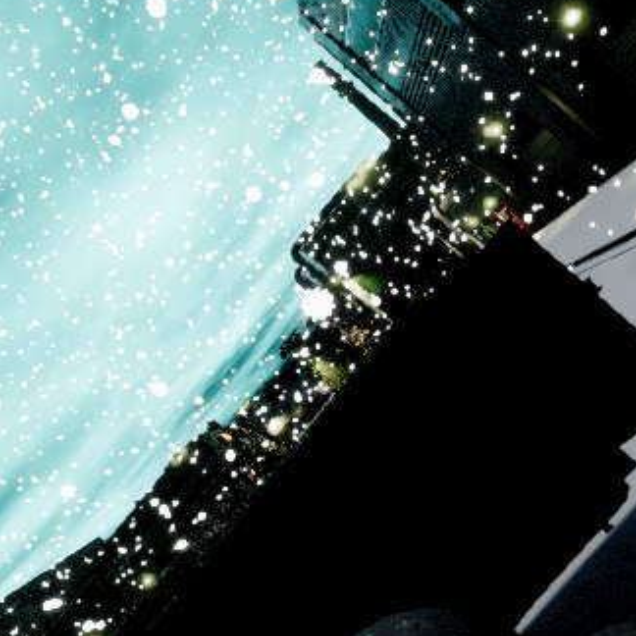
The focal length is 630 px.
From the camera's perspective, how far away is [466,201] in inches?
1349

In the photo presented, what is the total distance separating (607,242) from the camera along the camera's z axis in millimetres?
15940

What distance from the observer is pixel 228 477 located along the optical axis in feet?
230

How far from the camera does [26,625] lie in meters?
41.7

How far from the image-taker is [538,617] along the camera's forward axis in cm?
695

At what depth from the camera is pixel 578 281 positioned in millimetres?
4249

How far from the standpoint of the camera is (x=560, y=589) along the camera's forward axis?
6926 mm

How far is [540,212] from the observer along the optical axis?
1149 inches
